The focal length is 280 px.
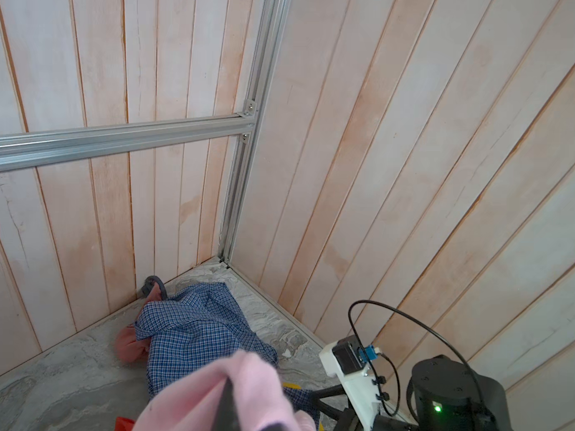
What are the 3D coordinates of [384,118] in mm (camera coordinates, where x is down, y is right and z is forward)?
(-157, 165, 533)

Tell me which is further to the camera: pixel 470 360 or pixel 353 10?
pixel 470 360

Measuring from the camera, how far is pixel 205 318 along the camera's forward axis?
0.487m

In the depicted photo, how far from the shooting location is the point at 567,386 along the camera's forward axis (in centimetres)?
51.6

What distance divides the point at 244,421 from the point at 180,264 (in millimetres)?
696

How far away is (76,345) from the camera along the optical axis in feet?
1.565

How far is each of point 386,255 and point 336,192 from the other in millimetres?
155

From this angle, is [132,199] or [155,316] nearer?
[155,316]

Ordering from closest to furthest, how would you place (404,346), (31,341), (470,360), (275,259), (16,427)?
(16,427) → (31,341) → (470,360) → (404,346) → (275,259)

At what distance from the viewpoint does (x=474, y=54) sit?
0.456 metres

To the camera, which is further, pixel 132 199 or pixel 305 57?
pixel 305 57

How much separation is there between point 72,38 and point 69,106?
79 mm

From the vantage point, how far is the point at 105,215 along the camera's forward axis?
1.544 feet

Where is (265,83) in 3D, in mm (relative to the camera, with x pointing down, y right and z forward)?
(-260, -51, 607)

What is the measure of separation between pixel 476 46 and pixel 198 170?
509 millimetres

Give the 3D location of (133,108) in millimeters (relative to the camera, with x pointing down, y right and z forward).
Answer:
(-162, -250, 429)

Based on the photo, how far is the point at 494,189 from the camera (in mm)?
488

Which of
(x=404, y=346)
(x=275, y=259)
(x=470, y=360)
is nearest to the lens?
(x=470, y=360)

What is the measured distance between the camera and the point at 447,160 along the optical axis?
0.507 metres

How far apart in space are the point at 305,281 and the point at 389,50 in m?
0.482

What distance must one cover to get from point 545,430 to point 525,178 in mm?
423

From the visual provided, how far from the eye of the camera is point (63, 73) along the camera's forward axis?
0.334 meters

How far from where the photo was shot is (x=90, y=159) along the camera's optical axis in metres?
0.408
